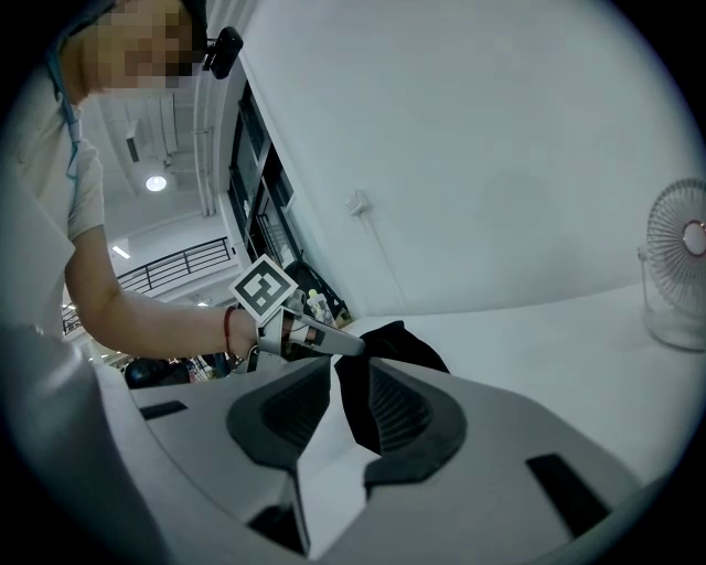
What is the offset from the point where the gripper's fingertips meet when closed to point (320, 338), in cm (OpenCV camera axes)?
(-3.1, 2.4, 9.8)

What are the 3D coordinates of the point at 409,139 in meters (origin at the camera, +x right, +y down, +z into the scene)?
(0.194, -0.448, 0.429)

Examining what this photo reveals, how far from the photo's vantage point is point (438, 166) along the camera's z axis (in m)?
0.41

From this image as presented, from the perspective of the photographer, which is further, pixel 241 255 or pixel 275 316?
pixel 241 255

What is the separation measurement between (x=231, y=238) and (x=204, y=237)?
1.30 meters

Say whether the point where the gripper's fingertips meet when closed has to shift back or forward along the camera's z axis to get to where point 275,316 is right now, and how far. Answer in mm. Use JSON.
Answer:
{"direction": "forward", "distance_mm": 75}

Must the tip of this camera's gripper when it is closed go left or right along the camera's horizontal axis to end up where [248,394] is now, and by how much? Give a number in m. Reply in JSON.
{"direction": "left", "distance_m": 0.036}

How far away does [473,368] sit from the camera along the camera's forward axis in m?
0.24

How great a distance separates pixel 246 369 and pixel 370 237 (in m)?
0.64

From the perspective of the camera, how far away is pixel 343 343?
216mm

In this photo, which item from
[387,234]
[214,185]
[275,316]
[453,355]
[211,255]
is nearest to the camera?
[275,316]

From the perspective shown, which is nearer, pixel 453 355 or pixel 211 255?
pixel 453 355

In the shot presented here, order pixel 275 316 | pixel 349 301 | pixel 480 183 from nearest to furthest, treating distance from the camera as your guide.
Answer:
pixel 275 316
pixel 480 183
pixel 349 301

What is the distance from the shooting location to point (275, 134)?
0.90 metres

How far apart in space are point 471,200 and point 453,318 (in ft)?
1.14

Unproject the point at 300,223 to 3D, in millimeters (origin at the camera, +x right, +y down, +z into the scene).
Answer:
(-546, -605, 1752)

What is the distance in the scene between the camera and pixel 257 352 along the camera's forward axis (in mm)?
185

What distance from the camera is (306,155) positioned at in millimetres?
793

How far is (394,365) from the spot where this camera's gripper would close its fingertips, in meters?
0.04

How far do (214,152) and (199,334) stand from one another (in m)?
4.84

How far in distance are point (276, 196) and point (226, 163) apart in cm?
283.2

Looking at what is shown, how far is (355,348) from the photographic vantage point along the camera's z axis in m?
0.22

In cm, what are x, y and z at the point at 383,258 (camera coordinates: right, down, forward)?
(14.1, -8.2, 69.0)

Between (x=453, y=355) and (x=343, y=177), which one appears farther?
(x=343, y=177)

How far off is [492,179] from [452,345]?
44.2cm

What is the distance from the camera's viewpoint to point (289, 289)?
0.638 ft

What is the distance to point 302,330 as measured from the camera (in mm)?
201
